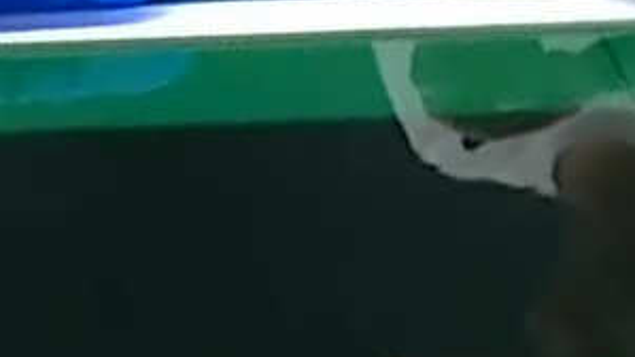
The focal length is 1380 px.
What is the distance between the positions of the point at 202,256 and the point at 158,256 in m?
0.055

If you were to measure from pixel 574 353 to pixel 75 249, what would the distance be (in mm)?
570

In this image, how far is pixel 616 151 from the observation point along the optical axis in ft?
3.477

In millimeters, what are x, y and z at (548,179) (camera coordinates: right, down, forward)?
(184, 1, 1093)

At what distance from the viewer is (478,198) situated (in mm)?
1127

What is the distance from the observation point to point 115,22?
2.314 ft

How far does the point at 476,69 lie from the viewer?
777 mm

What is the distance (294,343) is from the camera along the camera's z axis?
1.273 metres

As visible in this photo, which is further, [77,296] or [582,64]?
[77,296]

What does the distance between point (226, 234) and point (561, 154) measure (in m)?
0.355

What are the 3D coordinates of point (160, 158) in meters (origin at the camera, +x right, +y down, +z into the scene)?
(-0.149, -0.019, 1.317)

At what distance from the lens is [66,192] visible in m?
1.374

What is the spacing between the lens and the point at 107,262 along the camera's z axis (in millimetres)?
1379

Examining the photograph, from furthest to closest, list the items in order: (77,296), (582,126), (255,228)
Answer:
(77,296) → (255,228) → (582,126)

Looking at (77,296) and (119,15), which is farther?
(77,296)

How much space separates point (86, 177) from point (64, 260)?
0.097 m

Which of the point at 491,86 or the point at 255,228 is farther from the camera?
the point at 255,228

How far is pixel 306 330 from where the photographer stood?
1260 mm

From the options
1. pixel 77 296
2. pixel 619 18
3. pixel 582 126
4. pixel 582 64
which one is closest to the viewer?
pixel 619 18

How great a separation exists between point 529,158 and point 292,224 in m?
0.244

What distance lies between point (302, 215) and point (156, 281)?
0.666ft

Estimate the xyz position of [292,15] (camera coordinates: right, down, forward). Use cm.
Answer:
(-1.3, -8.1, 69.7)

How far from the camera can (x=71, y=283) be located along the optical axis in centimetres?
140.1
